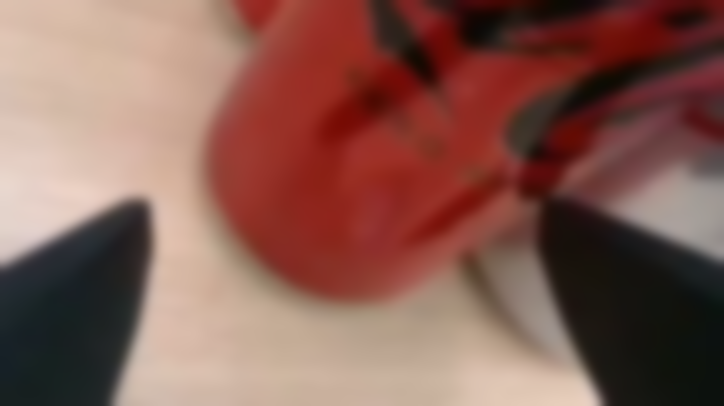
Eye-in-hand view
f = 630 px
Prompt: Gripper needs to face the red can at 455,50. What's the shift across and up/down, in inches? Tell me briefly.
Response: 0.5 inches right and 1.2 inches up, then it's aligned.

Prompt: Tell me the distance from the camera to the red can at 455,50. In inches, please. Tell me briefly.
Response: I'd say 3.6 inches.

